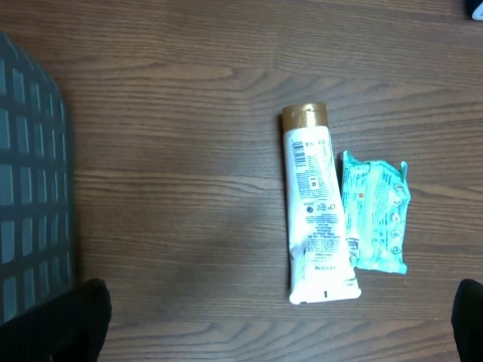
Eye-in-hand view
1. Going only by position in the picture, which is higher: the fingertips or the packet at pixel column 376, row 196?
the packet at pixel column 376, row 196
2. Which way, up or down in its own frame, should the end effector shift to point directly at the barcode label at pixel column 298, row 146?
down
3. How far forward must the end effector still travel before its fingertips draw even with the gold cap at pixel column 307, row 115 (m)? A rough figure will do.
0.26 metres
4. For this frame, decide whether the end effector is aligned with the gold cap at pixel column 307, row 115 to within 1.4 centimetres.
nope
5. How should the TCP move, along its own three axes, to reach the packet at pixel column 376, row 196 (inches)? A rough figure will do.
4 inches right; 4 inches down; 10 inches forward
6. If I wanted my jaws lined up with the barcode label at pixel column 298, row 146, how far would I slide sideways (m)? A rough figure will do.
0.02 metres right
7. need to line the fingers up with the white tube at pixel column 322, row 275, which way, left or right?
right
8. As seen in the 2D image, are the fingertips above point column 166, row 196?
nope
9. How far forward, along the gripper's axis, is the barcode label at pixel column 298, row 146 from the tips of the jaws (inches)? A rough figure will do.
10 inches
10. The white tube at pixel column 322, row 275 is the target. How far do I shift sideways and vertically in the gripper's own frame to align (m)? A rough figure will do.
0.05 metres right; 0.16 metres down
